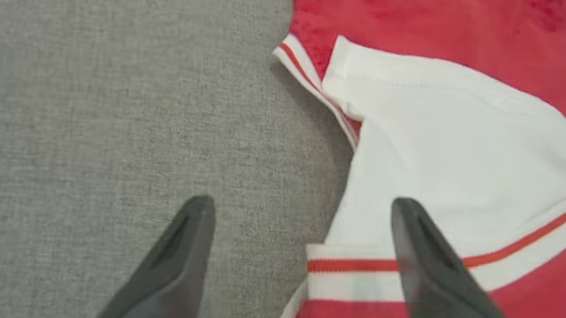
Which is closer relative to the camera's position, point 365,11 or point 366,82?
point 366,82

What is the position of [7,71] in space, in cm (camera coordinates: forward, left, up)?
(17.3, 10.6, 3.4)

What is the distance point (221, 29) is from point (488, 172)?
5.40 inches

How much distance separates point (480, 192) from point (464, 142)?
0.024 metres

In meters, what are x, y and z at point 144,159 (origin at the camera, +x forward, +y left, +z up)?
(0.166, 0.051, 0.000)

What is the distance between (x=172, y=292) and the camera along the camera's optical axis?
3.02 inches

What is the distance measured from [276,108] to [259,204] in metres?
0.047

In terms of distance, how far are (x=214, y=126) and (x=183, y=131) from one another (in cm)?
1.3

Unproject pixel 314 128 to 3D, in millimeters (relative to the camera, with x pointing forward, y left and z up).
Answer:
(193, -15, 14)

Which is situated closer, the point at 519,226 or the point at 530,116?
the point at 519,226

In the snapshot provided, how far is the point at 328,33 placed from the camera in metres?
0.216

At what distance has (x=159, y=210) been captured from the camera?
15.8 cm

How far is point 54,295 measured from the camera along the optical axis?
136 mm

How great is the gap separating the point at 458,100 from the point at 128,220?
0.502 ft

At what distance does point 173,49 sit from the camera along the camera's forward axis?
19.8cm

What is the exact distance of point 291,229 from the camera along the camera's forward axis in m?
0.166

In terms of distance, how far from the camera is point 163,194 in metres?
0.161

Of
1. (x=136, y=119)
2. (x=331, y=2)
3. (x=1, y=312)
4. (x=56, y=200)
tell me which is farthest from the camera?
(x=331, y=2)

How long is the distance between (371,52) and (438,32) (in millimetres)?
55

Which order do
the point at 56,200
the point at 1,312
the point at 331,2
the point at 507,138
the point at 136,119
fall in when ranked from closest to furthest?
the point at 1,312, the point at 56,200, the point at 136,119, the point at 507,138, the point at 331,2

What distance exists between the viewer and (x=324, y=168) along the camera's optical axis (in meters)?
0.183

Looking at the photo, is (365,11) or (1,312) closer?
(1,312)

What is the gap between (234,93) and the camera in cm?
19.3
